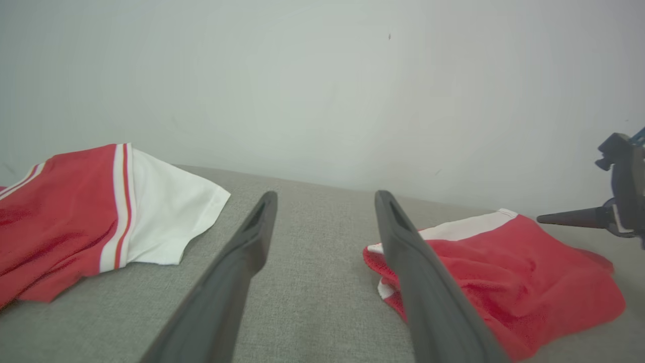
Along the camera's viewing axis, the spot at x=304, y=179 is 56.3 centimetres out.
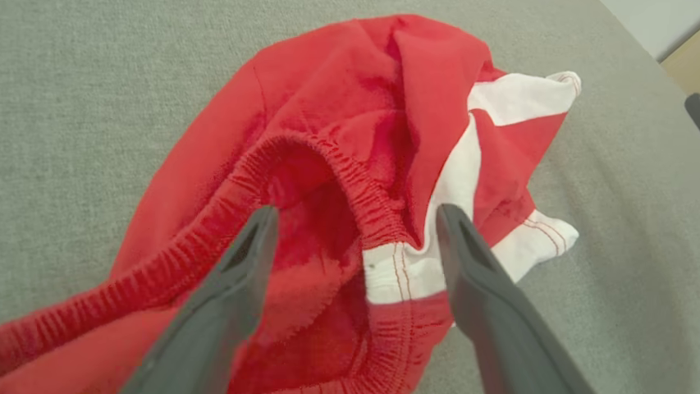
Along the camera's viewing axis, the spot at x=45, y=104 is 17.8 centimetres out.
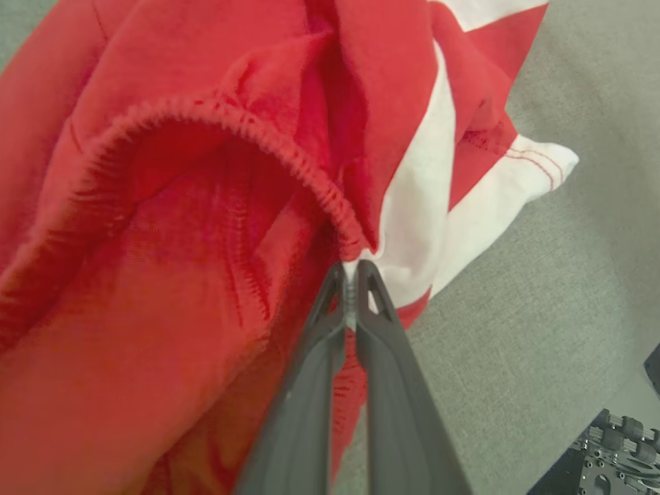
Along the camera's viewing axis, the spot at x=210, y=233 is 11.2 centimetres out.
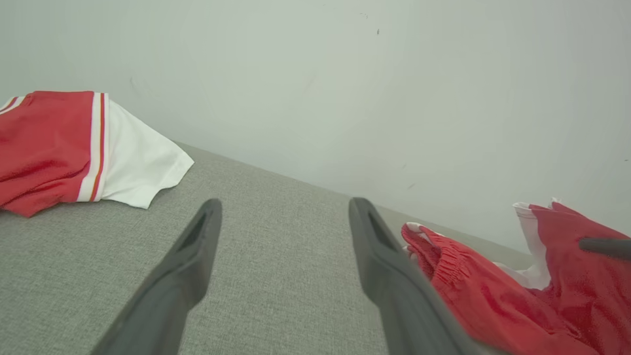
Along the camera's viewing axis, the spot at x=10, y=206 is 22.8 centimetres out.
